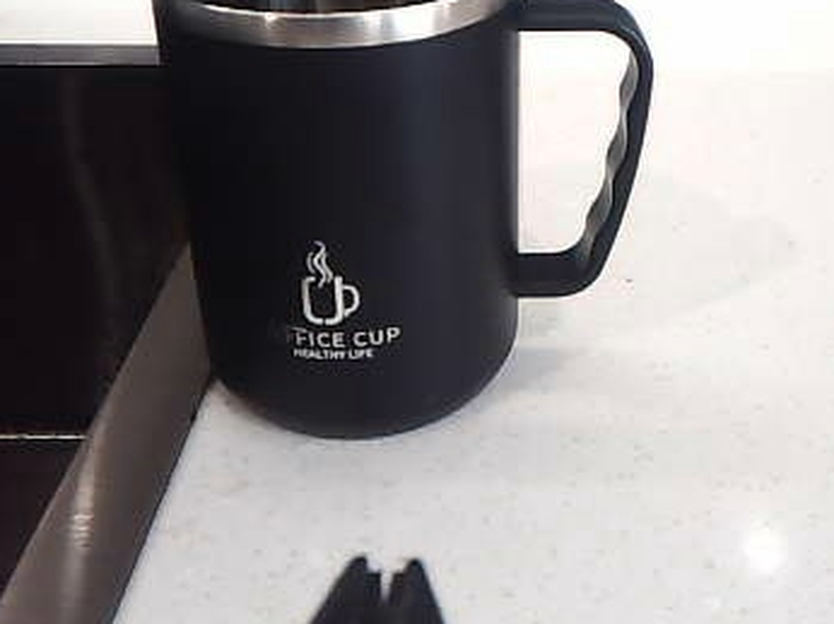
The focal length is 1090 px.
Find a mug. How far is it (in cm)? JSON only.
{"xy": [338, 51], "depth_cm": 21.7}
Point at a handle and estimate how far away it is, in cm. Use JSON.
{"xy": [545, 273], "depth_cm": 28.1}
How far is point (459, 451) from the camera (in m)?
0.262
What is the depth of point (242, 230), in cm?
24.2
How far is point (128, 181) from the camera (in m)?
0.490
